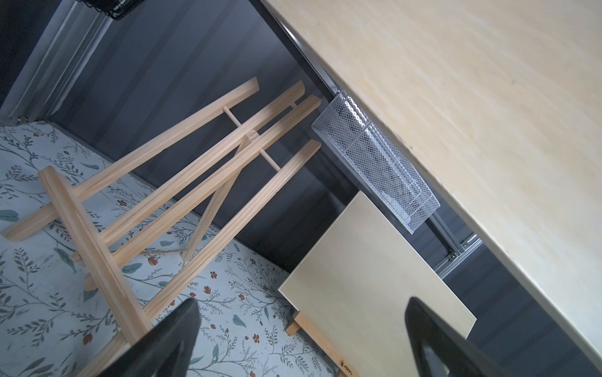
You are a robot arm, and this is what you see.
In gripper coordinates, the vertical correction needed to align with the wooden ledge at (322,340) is 39 centimeters down.
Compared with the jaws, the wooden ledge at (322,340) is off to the right.
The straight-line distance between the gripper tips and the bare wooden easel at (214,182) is 21 centimeters.
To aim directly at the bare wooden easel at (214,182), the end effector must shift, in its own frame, down.
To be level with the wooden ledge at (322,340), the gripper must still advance 21 centimeters.
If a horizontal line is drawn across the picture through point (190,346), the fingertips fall above it.
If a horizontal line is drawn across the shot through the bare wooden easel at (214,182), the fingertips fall below it.
